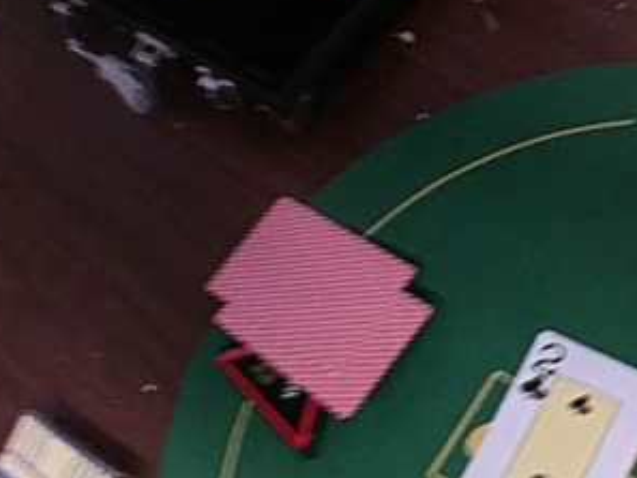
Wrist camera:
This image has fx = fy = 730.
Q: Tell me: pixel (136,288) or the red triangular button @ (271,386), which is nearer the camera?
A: red triangular button @ (271,386)
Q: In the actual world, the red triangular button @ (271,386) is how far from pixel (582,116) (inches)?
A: 8.0
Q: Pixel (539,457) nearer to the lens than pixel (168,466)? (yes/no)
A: Yes.
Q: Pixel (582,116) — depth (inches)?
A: 13.7
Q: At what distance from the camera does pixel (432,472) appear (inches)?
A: 12.0
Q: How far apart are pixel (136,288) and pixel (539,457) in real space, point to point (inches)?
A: 8.8
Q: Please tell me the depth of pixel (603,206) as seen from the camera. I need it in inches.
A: 12.9
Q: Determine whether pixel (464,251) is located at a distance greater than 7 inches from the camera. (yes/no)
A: Yes.
